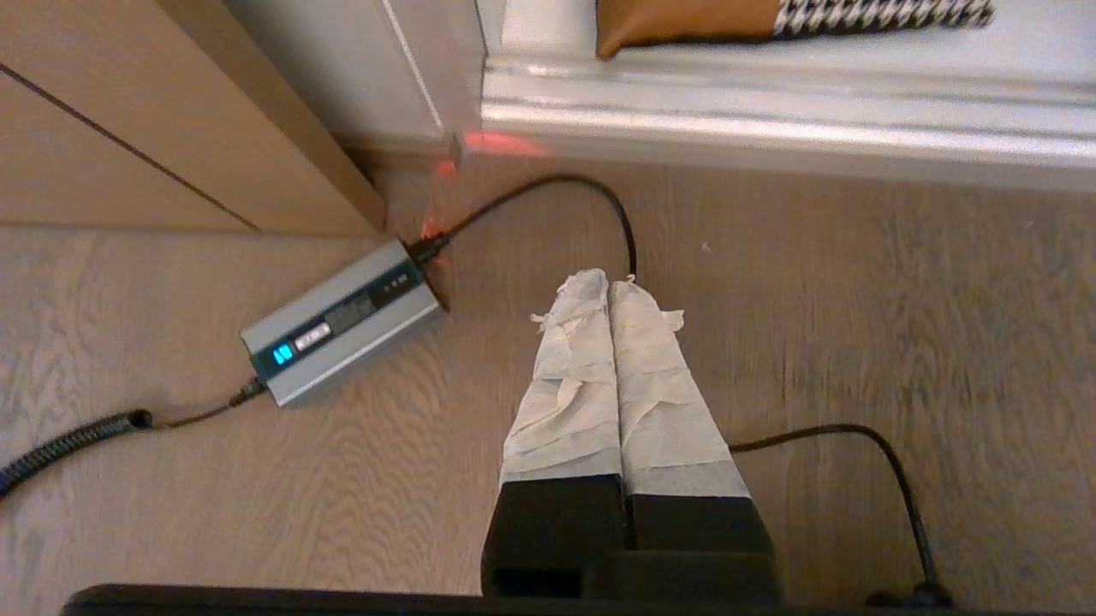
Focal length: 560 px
### From this vantage point, how far off is the brown fabric @ <679, 26> in mm?
577mm

### From this vantage point, how far off is the silver power adapter @ <329, 330> in mm?
631mm

### Determine whether the silver power adapter @ <329, 330> is wider than 200mm.
Nope

### Longest side of the silver power adapter @ <329, 330> — how long in mm?
217mm

